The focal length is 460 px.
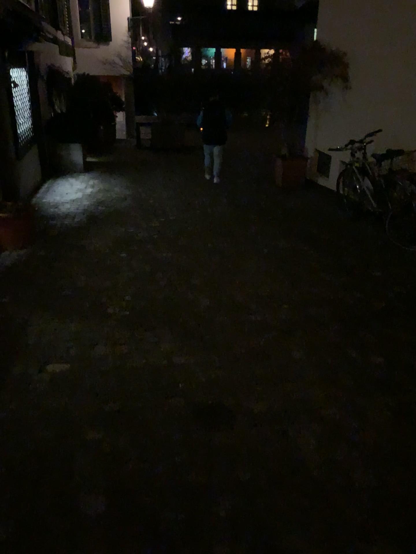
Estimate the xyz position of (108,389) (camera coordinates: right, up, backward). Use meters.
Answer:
(-0.48, -0.58, -2.25)

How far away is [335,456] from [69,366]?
4.61 ft

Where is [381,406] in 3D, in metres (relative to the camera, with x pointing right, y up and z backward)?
(0.82, -0.64, -2.18)

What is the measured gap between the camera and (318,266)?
420cm

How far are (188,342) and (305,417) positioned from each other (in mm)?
896

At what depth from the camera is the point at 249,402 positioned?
2189 mm

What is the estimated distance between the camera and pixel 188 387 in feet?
7.53

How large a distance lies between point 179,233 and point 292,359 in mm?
2679

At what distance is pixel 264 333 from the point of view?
9.48 ft

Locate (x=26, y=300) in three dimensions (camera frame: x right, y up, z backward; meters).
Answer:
(-1.28, -0.21, -3.25)

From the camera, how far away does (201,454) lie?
185 centimetres

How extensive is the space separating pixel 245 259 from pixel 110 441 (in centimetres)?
261

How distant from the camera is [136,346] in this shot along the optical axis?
2674mm

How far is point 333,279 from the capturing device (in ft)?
12.8

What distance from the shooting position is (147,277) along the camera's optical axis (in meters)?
3.74

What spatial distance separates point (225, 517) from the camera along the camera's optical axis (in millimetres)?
1574

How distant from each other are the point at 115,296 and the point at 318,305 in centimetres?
148
